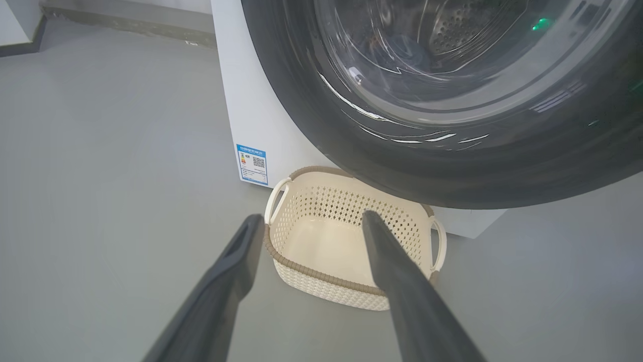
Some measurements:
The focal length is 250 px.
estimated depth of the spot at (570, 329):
0.445 m
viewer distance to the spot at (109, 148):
0.619 m
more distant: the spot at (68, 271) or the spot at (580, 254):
the spot at (580, 254)
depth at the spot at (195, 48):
1.040 m
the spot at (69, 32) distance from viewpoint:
1.006 m
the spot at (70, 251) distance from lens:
0.442 m
